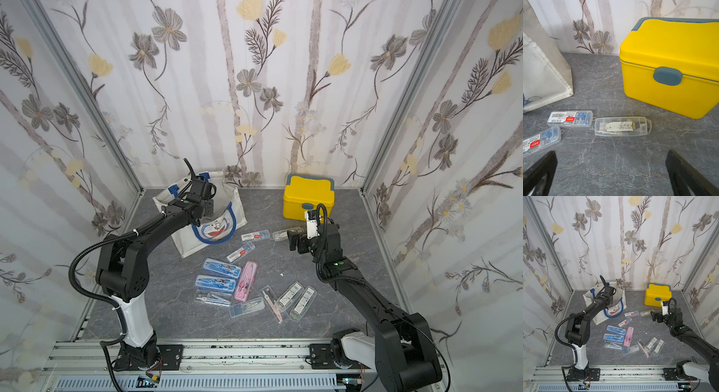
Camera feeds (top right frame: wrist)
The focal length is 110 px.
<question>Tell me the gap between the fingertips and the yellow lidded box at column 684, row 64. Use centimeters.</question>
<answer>17.7 cm in a straight line.</answer>
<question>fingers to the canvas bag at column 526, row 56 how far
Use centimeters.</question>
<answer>About 27.4 cm from the canvas bag at column 526, row 56.</answer>
